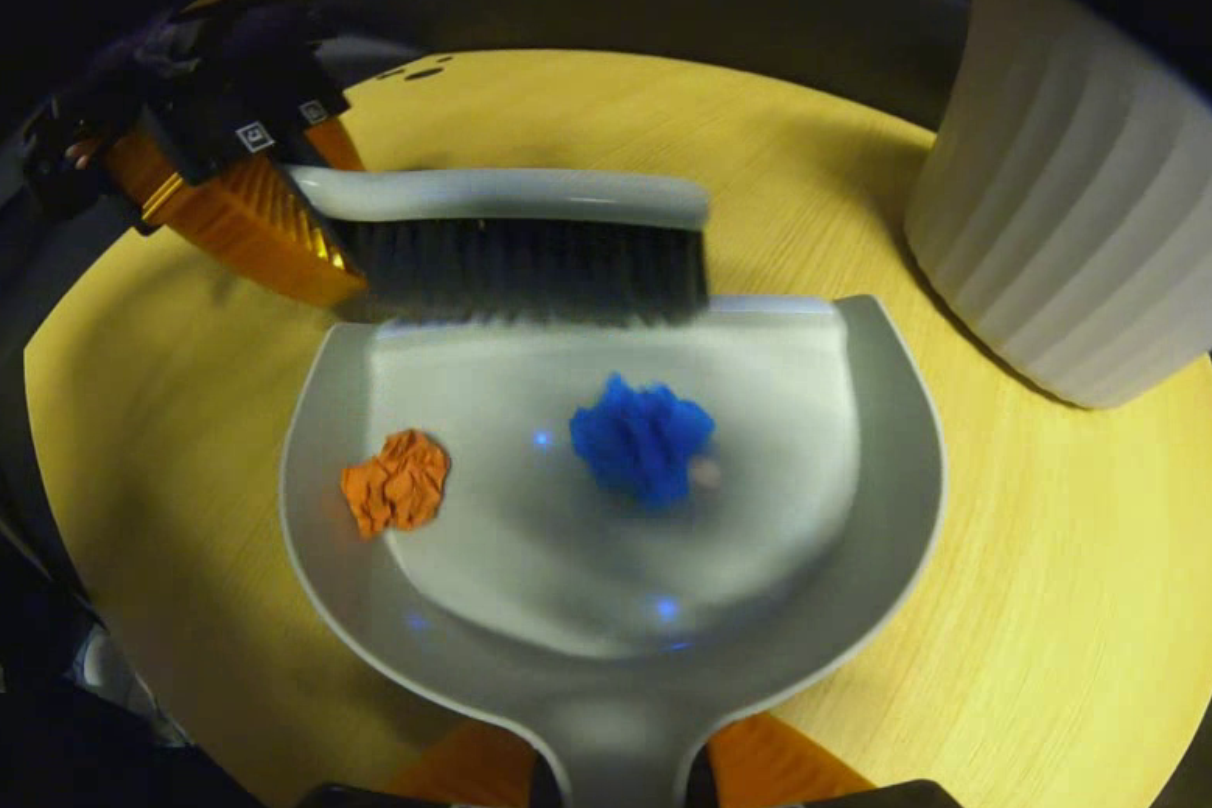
Q: Grasp planning: width of the crumpled blue paper ball at (641,435)?
A: approx. 42 mm
Q: Give me the depth of the grey dustpan at (621,597).
A: approx. 145 mm
Q: Camera distance of the crumpled blue paper ball at (641,435)?
A: approx. 155 mm
